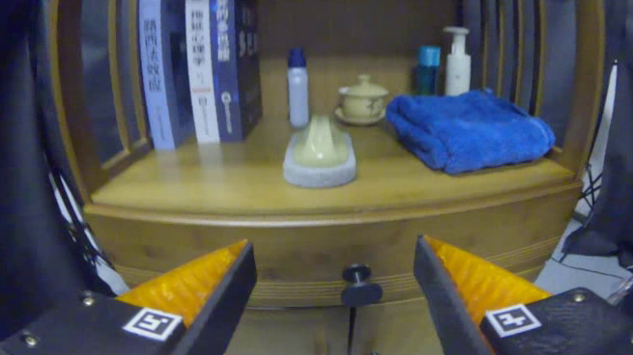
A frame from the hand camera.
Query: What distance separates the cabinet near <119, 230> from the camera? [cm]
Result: around 26.5 centimetres
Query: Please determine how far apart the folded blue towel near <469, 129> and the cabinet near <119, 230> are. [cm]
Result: around 37.7 centimetres
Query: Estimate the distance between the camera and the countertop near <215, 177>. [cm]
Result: around 32.8 centimetres
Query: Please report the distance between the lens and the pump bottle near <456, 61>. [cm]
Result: around 47.2 centimetres
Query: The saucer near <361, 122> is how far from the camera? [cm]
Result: around 48.2 centimetres
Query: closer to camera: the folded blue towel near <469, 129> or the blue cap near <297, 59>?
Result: the folded blue towel
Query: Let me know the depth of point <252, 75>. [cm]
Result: around 47.8 centimetres
